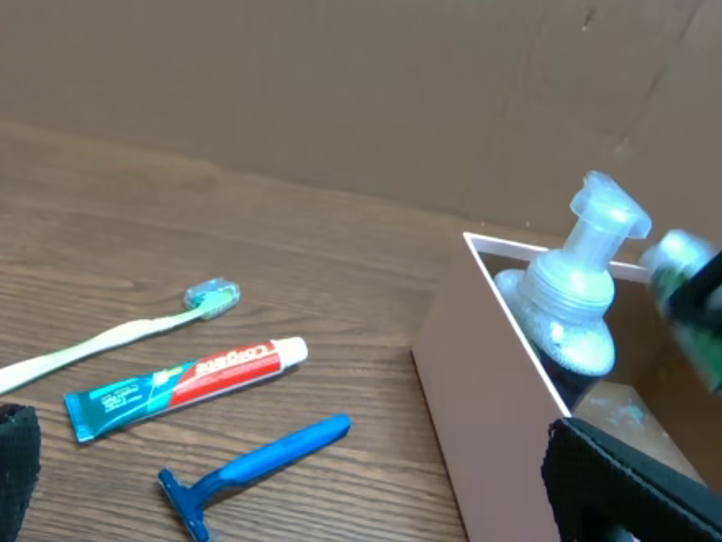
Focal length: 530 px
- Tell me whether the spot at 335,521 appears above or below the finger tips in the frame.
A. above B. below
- B
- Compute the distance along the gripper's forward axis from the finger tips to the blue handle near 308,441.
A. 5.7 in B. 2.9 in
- A
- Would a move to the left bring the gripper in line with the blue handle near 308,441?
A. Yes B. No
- B
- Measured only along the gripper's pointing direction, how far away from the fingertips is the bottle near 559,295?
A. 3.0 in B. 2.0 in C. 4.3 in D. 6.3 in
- D
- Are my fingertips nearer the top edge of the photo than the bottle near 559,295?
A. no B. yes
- A
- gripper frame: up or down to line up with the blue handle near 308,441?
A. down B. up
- A
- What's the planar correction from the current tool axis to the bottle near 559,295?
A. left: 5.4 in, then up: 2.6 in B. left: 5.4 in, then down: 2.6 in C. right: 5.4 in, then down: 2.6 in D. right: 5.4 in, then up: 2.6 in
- C
